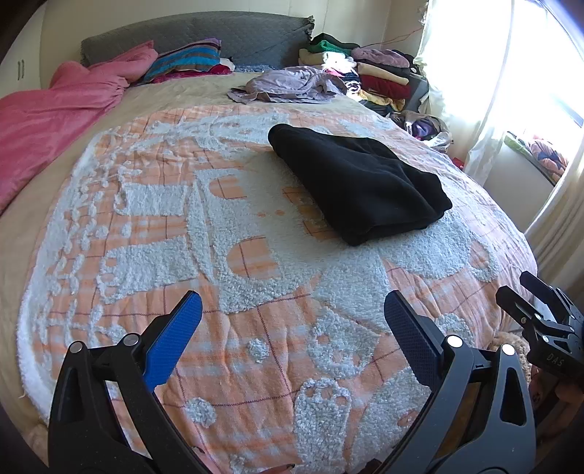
is the surface at [268, 372] behind the black fleece garment at [361, 189] depth-wise
A) Yes
B) No
B) No

In this picture, how far from the camera is the surface at [430, 258]?
A) 15 cm
B) 24 cm
B) 24 cm

Range to the surface at [213, 364]?
A) 14 cm
B) 7 cm
A) 14 cm

How far does the camera sit from the surface at [388, 119]?
A) 248 cm
B) 137 cm
C) 76 cm
C) 76 cm

Camera-to-surface at [363, 245] range?
A) 7 cm
B) 13 cm
C) 24 cm
C) 24 cm

Please give distance of the surface at [213, 364] from the black fleece garment at [361, 189].
A) 21 cm
B) 12 cm
A) 21 cm

Camera-to-surface at [214, 129] range?
A) 26 cm
B) 43 cm
C) 71 cm
B) 43 cm

